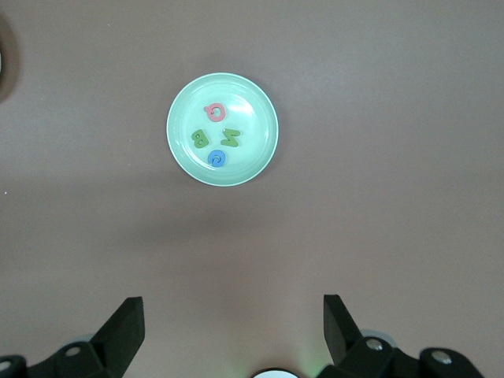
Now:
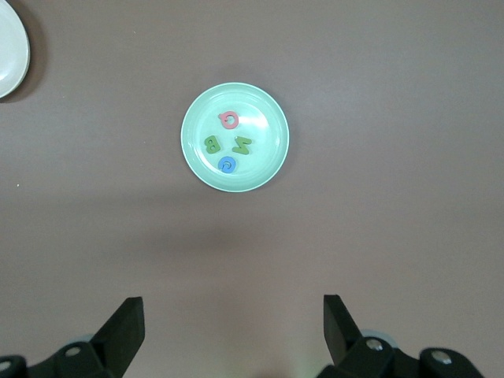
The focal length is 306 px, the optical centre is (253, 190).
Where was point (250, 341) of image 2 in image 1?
[252, 330]
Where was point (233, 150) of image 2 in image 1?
[222, 142]
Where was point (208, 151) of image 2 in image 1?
[196, 146]
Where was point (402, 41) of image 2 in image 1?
[391, 17]
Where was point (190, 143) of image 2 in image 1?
[177, 140]
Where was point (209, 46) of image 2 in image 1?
[189, 36]
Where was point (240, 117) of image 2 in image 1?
[227, 109]
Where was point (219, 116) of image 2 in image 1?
[204, 108]
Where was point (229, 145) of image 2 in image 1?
[217, 138]
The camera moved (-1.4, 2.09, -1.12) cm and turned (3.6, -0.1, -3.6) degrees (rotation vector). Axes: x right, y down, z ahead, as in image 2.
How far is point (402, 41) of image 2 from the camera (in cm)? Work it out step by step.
In image 1: (391, 17)
Lens distortion: small
Corrected for the turn = (391, 17) rotated by (-3.6, 0.1, 3.6) degrees = (397, 50)
Parallax in y = 50 − 41 = 9 px, too small to triangulate
Depth ≈ 54.5 cm
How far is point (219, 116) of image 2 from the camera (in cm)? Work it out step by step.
In image 1: (204, 108)
Lens distortion: small
Corrected for the turn = (204, 108) rotated by (-3.6, 0.1, 3.6) degrees = (210, 125)
Parallax in x = 210 − 219 = -9 px, too small to triangulate
Depth ≈ 57.0 cm
